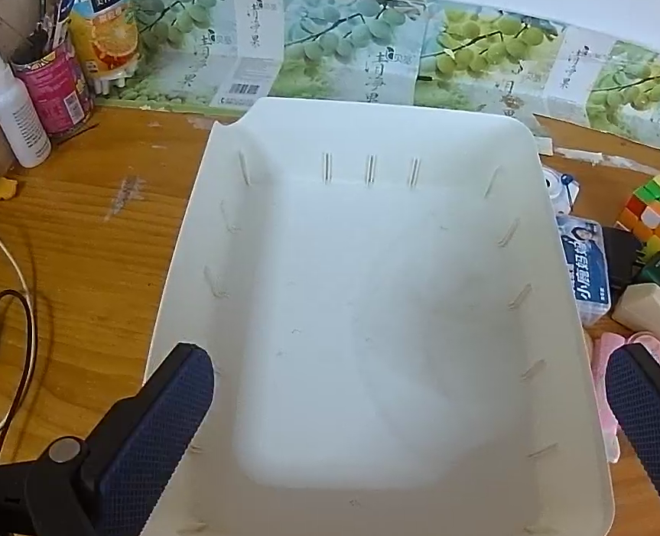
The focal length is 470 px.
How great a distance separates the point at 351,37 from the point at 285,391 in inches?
14.61

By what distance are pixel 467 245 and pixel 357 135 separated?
12.7 cm

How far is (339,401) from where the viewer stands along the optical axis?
12.05 inches

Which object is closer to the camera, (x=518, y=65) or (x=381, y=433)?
(x=381, y=433)

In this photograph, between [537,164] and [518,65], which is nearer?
[537,164]

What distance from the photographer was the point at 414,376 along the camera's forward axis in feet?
1.036

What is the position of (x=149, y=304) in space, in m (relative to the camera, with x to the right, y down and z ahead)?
(-0.140, 0.031, 0.346)

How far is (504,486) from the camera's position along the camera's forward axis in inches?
10.69

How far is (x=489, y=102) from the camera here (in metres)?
0.474

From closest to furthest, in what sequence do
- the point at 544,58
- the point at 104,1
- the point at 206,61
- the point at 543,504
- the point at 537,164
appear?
the point at 543,504 → the point at 537,164 → the point at 104,1 → the point at 544,58 → the point at 206,61

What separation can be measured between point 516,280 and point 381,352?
0.111 m

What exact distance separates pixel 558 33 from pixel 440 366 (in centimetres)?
36.6

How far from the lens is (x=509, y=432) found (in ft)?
0.953

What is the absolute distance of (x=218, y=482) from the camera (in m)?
0.275

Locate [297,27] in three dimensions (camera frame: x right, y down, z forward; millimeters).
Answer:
(-43, -260, 467)

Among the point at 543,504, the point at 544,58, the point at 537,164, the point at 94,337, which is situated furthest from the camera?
the point at 544,58

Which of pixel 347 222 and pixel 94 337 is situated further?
pixel 347 222

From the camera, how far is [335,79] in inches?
19.23

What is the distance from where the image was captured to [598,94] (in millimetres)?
459

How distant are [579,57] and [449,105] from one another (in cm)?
16.1

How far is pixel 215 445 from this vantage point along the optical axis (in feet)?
0.944

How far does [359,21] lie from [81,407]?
444mm

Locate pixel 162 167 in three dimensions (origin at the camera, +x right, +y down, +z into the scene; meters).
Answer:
(-0.161, -0.090, 0.419)
